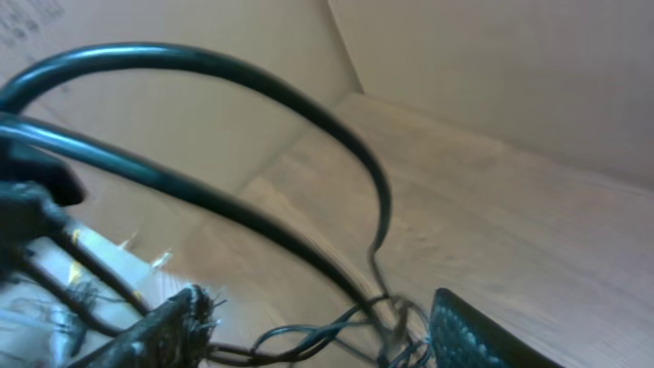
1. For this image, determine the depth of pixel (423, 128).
0.774 metres from the camera.
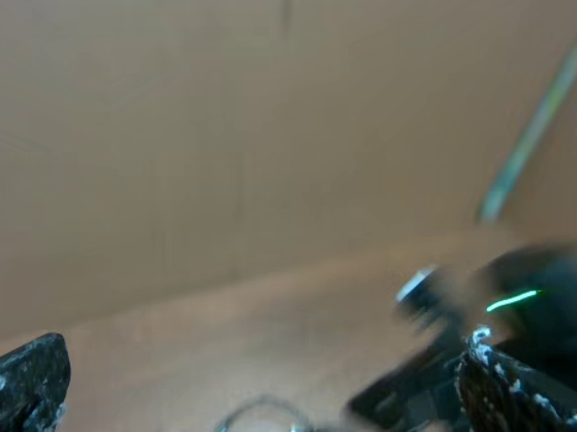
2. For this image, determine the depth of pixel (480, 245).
0.959 metres from the camera.
